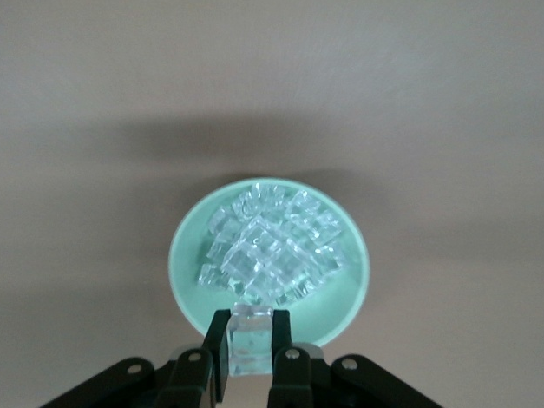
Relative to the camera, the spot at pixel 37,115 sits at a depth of 25.9cm.
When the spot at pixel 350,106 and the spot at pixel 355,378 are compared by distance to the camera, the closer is the spot at pixel 355,378.
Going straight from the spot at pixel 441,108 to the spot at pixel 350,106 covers 6.6cm.
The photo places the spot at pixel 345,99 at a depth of 24.3cm.
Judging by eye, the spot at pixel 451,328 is 29.1cm from the camera.
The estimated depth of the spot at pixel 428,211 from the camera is 26.3cm.
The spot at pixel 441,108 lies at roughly 24.1cm from the camera.
